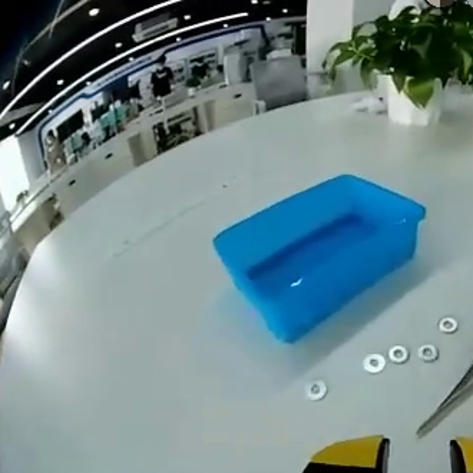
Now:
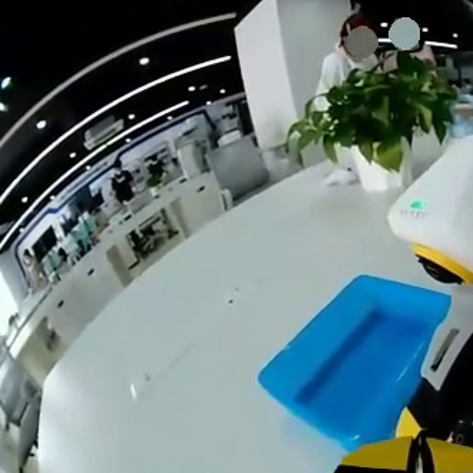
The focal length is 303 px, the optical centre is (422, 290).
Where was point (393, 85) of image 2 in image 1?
[443, 28]
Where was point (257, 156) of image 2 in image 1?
[301, 77]
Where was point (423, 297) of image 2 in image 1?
[398, 205]
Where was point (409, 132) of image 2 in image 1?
[445, 75]
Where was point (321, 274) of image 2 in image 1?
[317, 177]
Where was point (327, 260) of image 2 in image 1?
[328, 167]
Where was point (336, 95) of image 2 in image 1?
[384, 24]
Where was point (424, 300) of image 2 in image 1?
[399, 208]
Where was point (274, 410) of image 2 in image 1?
[223, 281]
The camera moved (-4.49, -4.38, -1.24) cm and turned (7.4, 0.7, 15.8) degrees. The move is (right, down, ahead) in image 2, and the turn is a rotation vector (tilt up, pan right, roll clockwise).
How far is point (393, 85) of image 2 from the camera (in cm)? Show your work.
Match in image 1: (443, 28)
Lens distortion: too large to triangulate
Depth by eye ≈ 52.9 cm
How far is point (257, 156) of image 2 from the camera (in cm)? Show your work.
Match in image 1: (301, 77)
Lens distortion: too large to triangulate
Depth by eye ≈ 214.8 cm
